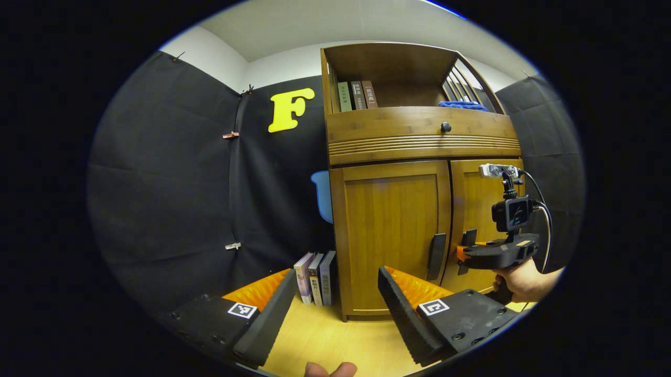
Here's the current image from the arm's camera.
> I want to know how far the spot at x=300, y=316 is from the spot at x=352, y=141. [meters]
0.690 m
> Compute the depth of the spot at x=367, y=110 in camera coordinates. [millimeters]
347 mm
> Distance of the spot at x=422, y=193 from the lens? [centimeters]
32.8 cm
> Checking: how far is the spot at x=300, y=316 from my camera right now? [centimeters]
45.5 cm
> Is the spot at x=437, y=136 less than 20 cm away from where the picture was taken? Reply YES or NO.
NO
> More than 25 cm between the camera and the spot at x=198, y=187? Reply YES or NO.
YES
